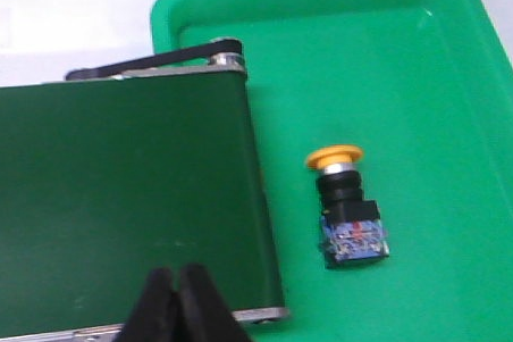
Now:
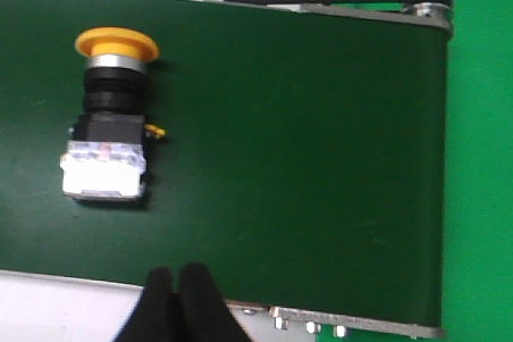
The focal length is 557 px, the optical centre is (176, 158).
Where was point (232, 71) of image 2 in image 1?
[74, 134]
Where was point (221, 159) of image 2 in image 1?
[78, 207]
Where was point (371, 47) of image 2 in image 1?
[184, 95]
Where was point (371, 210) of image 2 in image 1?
[210, 222]
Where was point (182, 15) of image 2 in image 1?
[24, 98]
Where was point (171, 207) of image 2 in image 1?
[40, 257]
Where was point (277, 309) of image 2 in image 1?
hidden
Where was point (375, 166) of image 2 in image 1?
[205, 186]
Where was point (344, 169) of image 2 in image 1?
[181, 194]
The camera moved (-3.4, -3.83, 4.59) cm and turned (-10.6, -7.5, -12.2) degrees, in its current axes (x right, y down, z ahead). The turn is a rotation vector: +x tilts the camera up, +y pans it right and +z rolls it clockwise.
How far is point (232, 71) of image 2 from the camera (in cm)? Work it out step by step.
Match in image 1: (74, 134)
Lens distortion: small
Corrected for the turn = (74, 134) rotated by (10.6, 7.5, 12.2) degrees = (164, 17)
Shift in x = 164 - 232 = -68 px
Pixels from centre = 164 - 176 = -12 px
Depth = (focal length * move right - pixels from centre * move ahead) / shift = (557 * (-3.4) - (-12) * 4.59) / (-68) = (-1893.8 - (-55.08)) / (-68) = -1838.72 / (-68) = 27.0 cm
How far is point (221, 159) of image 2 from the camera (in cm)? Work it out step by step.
Match in image 1: (78, 207)
Lens distortion: small
Corrected for the turn = (78, 207) rotated by (10.6, 7.5, 12.2) degrees = (154, 90)
Shift in y = 90 - 159 = -69 px
Pixels from centre = 90 - 158 = -68 px
Depth = (focal length * move down - pixels from centre * move ahead) / shift = (557 * (-3.83) - (-68) * 4.59) / (-69) = (-2133.31 - (-312.12)) / (-69) = -1821.19 / (-69) = 26.4 cm
